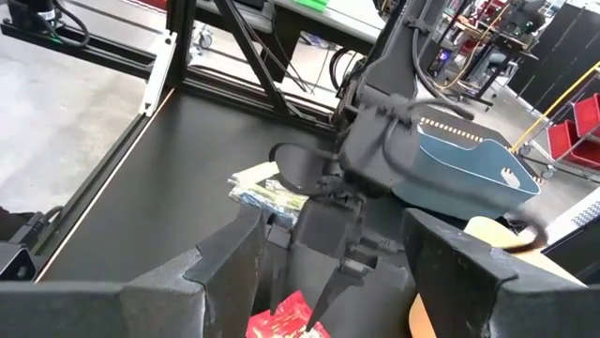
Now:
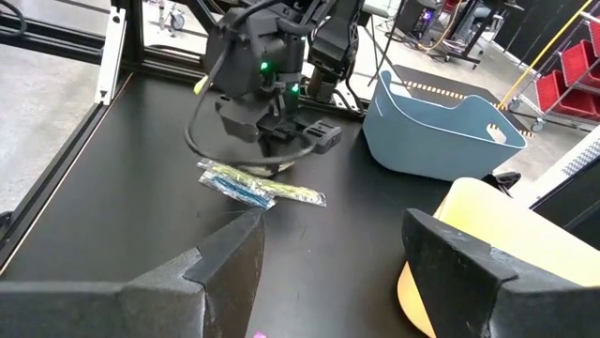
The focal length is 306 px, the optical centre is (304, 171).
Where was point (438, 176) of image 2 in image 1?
[454, 213]
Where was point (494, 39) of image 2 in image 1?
[508, 84]
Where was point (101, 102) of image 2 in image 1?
[144, 113]
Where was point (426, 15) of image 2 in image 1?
[442, 55]
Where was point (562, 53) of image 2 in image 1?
[575, 104]
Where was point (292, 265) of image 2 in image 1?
[310, 285]
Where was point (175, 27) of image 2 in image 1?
[203, 46]
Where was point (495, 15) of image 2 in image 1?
[510, 62]
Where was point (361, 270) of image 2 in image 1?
[375, 298]
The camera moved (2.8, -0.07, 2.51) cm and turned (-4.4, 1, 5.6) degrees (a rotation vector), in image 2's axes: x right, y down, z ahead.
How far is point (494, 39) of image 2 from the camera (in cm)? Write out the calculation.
Same point in image 1: (508, 84)
Lens distortion: small
Corrected for the turn = (508, 84) rotated by (4.4, -1, -5.6) degrees = (495, 39)
Disparity in x = 495 - 494 = 1 px, too small to triangulate
Depth by eye ≈ 463.7 cm
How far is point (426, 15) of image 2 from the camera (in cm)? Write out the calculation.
Same point in image 1: (442, 55)
Lens distortion: small
Corrected for the turn = (442, 55) rotated by (4.4, -1, -5.6) degrees = (427, 15)
Disparity in x = 427 - 426 = 1 px, too small to triangulate
Depth by eye ≈ 409.9 cm
